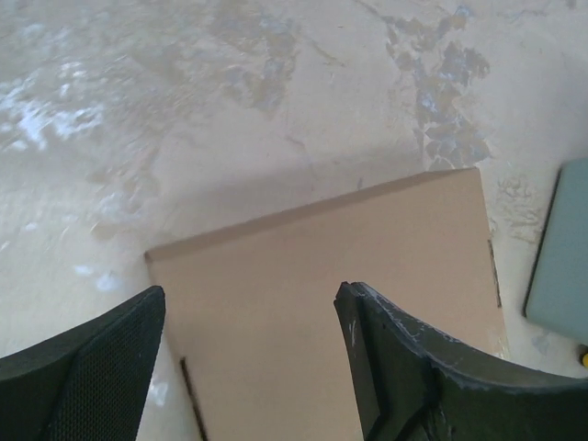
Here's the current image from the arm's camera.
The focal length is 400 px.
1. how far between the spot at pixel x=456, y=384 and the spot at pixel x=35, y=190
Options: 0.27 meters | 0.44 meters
0.27 meters
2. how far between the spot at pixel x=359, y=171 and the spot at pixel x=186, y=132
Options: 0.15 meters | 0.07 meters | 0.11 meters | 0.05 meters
0.15 meters
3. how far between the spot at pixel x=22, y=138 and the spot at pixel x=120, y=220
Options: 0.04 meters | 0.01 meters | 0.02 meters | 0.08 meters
0.08 meters
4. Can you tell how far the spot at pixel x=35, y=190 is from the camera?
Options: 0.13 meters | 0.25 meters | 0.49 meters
0.25 meters
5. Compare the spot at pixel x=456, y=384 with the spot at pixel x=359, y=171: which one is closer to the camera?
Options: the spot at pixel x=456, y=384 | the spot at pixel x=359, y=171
the spot at pixel x=456, y=384
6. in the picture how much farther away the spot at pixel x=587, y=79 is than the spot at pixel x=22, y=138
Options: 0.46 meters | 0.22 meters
0.22 meters
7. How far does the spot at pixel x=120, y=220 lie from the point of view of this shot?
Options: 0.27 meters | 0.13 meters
0.27 meters
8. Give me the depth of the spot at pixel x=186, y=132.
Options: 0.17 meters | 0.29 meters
0.29 meters
